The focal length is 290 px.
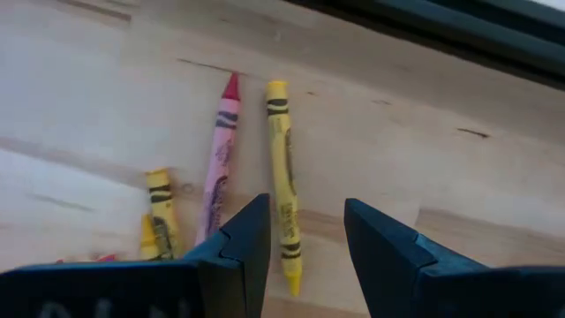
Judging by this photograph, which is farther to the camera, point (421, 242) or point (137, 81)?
point (137, 81)

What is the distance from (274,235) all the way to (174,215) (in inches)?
1.76

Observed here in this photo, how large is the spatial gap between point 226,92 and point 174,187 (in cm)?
4.8

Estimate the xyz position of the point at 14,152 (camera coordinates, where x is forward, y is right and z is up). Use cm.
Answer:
(12.3, -11.8, 0.3)

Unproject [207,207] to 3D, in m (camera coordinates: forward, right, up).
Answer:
(0.123, -0.034, -0.021)

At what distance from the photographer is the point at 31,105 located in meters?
0.123

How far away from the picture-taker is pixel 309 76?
5.06 inches

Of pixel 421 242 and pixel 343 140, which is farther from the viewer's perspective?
pixel 343 140

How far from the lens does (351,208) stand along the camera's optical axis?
0.097m

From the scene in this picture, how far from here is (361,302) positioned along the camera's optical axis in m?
0.133

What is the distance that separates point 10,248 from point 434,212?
19.0 cm

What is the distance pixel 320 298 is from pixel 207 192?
0.071 meters

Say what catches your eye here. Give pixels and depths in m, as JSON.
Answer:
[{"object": "pink crayon", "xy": [221, 151], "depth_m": 0.123}, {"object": "yellow crayon", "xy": [282, 177], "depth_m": 0.125}]

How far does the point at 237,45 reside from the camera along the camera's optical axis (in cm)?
12.6

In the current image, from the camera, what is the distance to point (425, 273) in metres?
0.057

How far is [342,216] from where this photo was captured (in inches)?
5.16

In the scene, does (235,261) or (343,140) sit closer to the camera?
(235,261)

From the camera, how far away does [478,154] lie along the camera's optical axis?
134 millimetres
